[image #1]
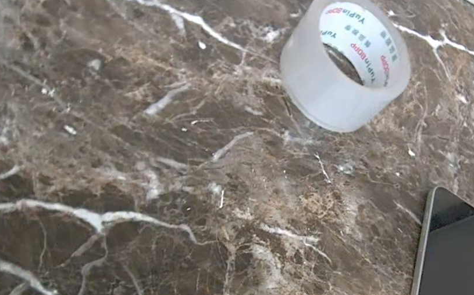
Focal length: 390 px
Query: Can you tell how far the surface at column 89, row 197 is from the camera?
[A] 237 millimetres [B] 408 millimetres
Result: A
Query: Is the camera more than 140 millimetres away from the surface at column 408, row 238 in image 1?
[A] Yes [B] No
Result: A
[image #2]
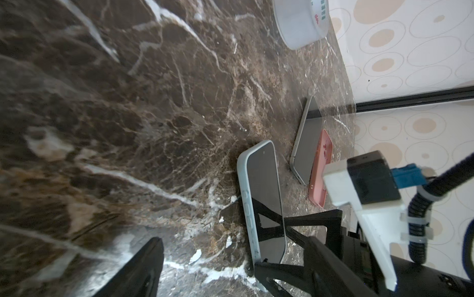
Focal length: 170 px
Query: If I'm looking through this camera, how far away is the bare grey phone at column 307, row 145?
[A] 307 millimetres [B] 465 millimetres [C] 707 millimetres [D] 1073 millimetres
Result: A
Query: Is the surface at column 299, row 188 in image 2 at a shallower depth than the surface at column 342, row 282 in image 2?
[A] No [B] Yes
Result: A
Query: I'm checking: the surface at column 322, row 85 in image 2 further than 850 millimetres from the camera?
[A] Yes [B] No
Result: B
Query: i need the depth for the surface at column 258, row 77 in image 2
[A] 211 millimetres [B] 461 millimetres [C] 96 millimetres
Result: A
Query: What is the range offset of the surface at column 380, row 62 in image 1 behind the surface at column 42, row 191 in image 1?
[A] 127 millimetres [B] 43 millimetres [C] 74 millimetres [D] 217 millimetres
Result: A
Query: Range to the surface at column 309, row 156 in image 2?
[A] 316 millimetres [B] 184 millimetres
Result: A
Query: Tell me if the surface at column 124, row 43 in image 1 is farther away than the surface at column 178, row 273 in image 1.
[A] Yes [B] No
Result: A
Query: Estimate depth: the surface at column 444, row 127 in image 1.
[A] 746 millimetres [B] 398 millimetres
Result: B
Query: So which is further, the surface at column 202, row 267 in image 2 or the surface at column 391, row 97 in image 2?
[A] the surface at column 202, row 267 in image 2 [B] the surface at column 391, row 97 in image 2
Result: B
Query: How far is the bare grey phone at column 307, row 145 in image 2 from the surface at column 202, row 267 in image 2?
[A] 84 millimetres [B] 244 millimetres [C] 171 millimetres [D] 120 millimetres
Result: B
